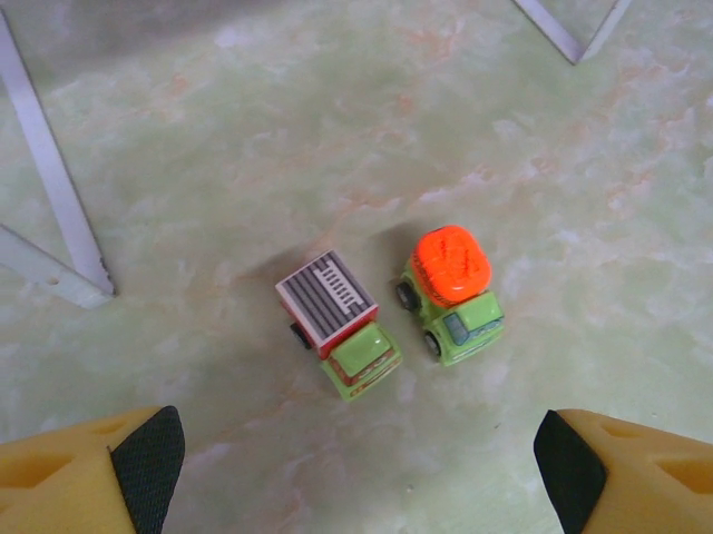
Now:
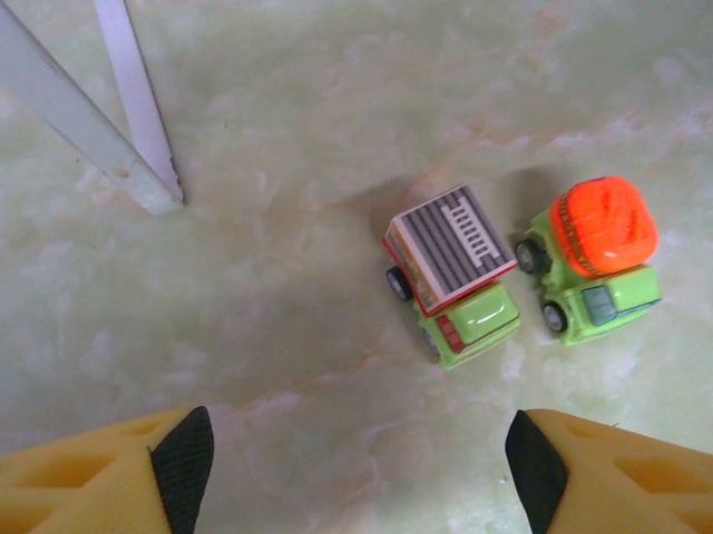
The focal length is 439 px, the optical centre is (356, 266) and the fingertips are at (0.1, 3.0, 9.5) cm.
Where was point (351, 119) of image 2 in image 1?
[252, 204]
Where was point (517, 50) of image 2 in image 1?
[383, 129]
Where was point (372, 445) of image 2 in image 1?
[294, 477]
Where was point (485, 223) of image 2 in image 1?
[349, 278]
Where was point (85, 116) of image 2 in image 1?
[7, 241]
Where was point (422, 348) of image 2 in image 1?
[328, 386]
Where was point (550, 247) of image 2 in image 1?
[416, 287]
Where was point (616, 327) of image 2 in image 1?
[482, 344]
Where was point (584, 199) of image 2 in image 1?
[428, 247]
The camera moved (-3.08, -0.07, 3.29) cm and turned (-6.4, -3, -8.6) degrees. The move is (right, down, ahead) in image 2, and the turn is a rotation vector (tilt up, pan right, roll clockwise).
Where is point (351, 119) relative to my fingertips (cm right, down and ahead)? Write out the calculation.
Match in image 1: (252, 204)
Lens distortion: small
Corrected for the turn = (252, 204) rotated by (6.4, 3, 8.6) degrees = (288, 141)
Disparity in x = 288 − 351 = -63 px
Pixels from centre = 288 − 356 = -68 px
Depth = (focal length × move right − pixels from centre × move ahead) ÷ disparity = (439 × (-3.08) − (-68) × 3.29) ÷ (-63) = (-1352.12 − (-223.72)) ÷ (-63) = -1128.4 ÷ (-63) = 17.9 cm
Right of the camera = (x − centre x) × depth ÷ focal length = (351 − 356) × 17.9 ÷ 439 = -0.2 cm
Down from the camera = (y − centre y) × depth ÷ focal length = (119 − 266) × 17.9 ÷ 439 = -6.0 cm
Offset = (right, down, depth) − fingertips = (-0.2, -6.0, 17.9) − (0.1, 3.0, 9.5) = (-0.3, -9.0, 8.4) cm
Between the fingers? no
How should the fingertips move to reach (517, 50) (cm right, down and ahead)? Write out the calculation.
Match in image 1: (383, 129)
Lens distortion: small
Corrected for the turn = (383, 129) rotated by (6.4, 3, 8.6) degrees = (433, 80)
Disparity in x = 433 − 517 = -84 px
Pixels from centre = 433 − 356 = 77 px
Depth = (focal length × move right − pixels from centre × move ahead) ÷ disparity = (439 × (-3.08) − 77 × 3.29) ÷ (-84) = (-1352.12 − 253.33) ÷ (-84) = -1605.45 ÷ (-84) = 19.1 cm
Right of the camera ≈ 7.0 cm
Down from the camera ≈ -9.6 cm
Offset = (right, down, depth) − fingertips = (7.0, -9.6, 19.1) − (0.1, 3.0, 9.5) = (6.9, -12.6, 9.6) cm
Between the fingers? no
